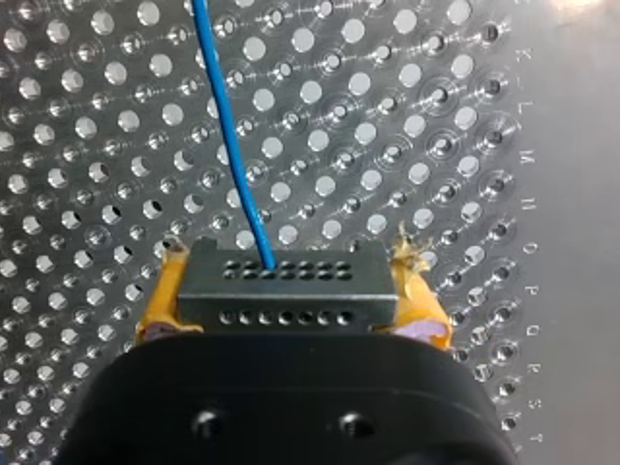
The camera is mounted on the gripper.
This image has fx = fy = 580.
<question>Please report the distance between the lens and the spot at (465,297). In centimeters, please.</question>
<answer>Approximately 26.5 cm.</answer>
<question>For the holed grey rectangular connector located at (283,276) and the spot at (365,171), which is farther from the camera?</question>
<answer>The spot at (365,171).</answer>
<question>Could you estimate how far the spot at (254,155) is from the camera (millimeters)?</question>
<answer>250 mm from the camera.</answer>
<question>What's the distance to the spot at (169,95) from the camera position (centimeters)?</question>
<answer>Estimated at 24.4 cm.</answer>
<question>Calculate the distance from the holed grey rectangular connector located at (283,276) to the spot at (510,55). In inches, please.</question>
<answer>approx 6.3 in</answer>
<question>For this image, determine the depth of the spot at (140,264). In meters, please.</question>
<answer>The spot at (140,264) sits about 0.272 m away.</answer>
